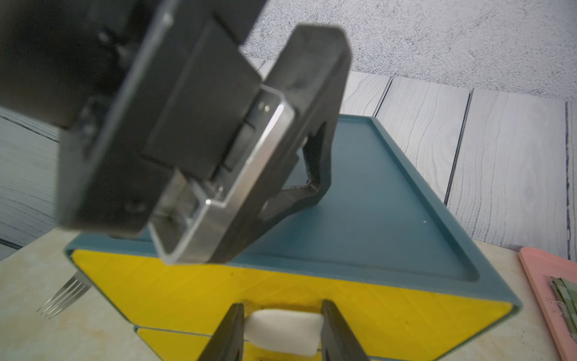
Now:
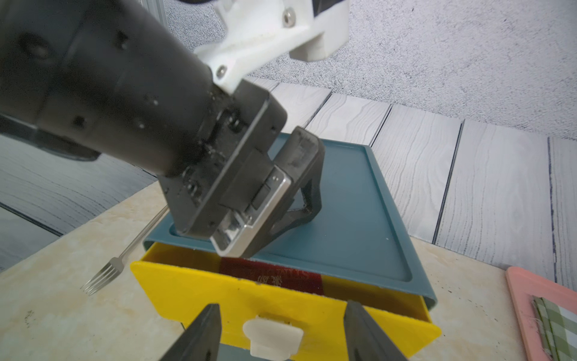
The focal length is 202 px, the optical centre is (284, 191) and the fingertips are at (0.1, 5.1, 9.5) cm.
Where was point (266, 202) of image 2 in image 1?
[248, 153]
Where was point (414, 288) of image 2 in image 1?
[488, 291]
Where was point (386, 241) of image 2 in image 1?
[425, 227]
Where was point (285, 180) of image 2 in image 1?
[283, 109]
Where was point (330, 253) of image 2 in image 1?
[351, 247]
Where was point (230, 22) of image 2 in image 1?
out of view
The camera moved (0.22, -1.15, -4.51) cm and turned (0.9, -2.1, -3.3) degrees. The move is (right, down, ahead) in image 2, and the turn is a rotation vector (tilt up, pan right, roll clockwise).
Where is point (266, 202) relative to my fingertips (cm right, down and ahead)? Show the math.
In image 1: (248, 153)
Lens distortion: small
With the camera's turn undone = (248, 153) rotated by (-0.9, 2.1, 3.3) degrees = (258, 155)
Parallax in y = 155 - 202 = -47 px
Pixels from centre = 155 - 191 = -36 px
Depth = (focal length * move down - pixels from centre * move ahead) / parallax = (202 * (-1.15) - (-36) * (-4.51)) / (-47) = (-232.3 - 162.36) / (-47) = -394.66 / (-47) = 8.4 cm
Right of the camera = (x - centre x) * depth / focal length = (266 - 284) * 8.4 / 202 = -0.7 cm
Down from the camera = (y - centre y) * depth / focal length = (202 - 191) * 8.4 / 202 = 0.5 cm
Offset = (right, down, depth) - fingertips = (-0.7, 0.5, 8.4) - (0.1, 5.1, 9.5) = (-0.8, -4.6, -1.1) cm
If I closed now, would that point be between the fingertips? no
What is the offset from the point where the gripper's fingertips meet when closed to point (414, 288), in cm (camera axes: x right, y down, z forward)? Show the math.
In image 1: (488, 291)
Lens distortion: small
With the camera's turn undone = (488, 291) rotated by (-0.9, 2.1, 3.3) degrees = (499, 311)
Parallax in x = 499 - 414 = 85 px
Pixels from centre = 499 - 284 = 215 px
Depth = (focal length * move right - pixels from centre * move ahead) / parallax = (202 * 0.22 - 215 * (-4.51)) / 85 = (44.44 - (-969.65)) / 85 = 1014.09 / 85 = 11.9 cm
Right of the camera ~ 7.7 cm
Down from the camera ~ 5.3 cm
Offset = (right, down, depth) - fingertips = (7.7, 5.3, 11.9) - (0.1, 5.1, 9.5) = (7.6, 0.2, 2.4) cm
If I closed now, would that point be between the fingertips? no
